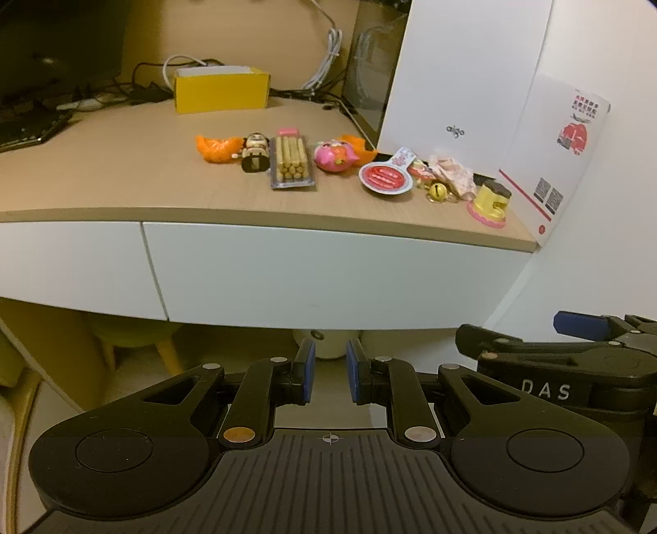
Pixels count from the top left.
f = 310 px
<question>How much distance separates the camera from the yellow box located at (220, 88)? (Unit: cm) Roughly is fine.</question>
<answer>45</answer>
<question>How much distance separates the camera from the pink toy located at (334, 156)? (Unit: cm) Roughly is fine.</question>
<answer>31</answer>
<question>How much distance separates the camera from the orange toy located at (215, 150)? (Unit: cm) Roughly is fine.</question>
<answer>30</answer>
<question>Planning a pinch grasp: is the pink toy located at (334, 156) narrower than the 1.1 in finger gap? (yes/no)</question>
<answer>No.</answer>
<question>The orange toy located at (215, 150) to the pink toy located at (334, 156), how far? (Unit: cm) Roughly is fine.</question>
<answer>13</answer>
